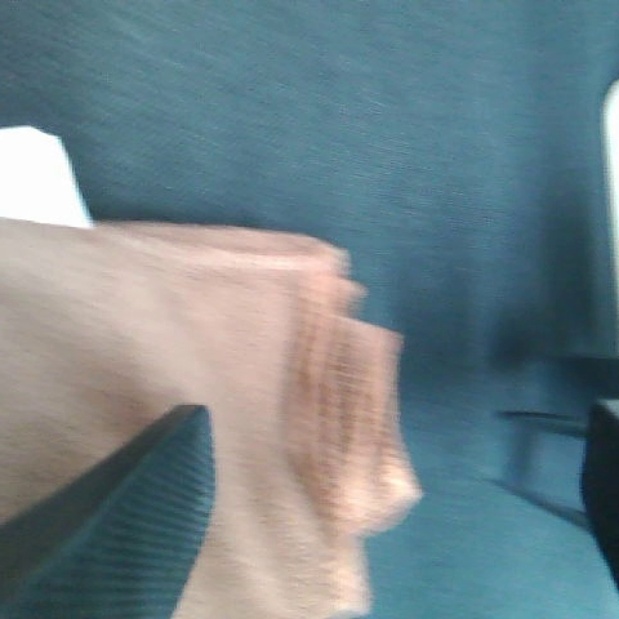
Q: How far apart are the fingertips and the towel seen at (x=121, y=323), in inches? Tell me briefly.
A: Around 3.9 in to the towel.
